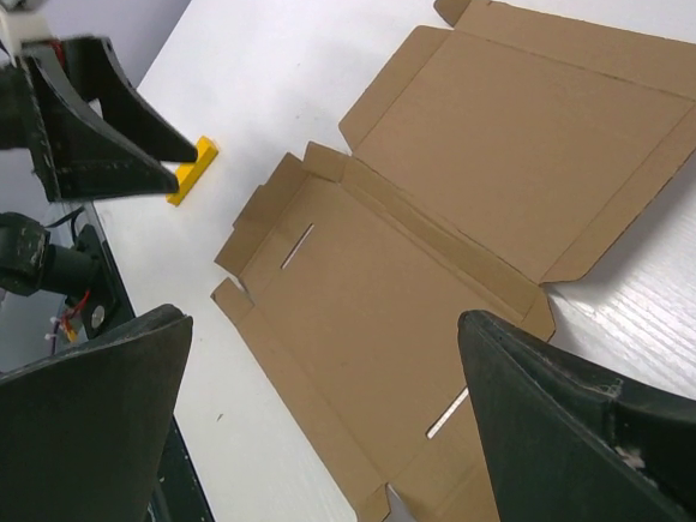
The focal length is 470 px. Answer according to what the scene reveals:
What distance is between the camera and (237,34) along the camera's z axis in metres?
0.60

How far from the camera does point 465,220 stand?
0.33 m

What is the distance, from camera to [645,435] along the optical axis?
0.06m

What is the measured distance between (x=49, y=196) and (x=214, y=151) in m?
0.25

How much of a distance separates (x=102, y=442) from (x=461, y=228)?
0.27 meters

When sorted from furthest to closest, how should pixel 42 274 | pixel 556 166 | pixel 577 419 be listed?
1. pixel 42 274
2. pixel 556 166
3. pixel 577 419

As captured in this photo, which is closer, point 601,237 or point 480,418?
point 480,418

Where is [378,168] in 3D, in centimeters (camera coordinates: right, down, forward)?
(2.5, -7.6, 38.7)

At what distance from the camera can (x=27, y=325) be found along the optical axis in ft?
2.41

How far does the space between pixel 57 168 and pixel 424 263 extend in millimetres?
260

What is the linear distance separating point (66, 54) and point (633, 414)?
404 millimetres

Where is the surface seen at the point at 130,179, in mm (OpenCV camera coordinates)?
(-154, -58, 326)

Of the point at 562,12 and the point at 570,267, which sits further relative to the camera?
the point at 562,12

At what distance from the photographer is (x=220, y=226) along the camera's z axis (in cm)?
49.8

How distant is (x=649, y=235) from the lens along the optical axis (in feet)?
0.84

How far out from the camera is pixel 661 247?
25.2cm

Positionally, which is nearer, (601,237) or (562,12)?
(601,237)

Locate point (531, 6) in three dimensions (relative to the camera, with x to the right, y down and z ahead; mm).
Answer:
(133, -185, 343)

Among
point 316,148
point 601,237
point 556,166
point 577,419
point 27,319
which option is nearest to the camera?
point 577,419

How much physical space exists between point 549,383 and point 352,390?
10.34 inches

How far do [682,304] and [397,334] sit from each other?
0.16m

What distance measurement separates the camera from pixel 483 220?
31.8cm

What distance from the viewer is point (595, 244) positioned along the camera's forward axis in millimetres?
272
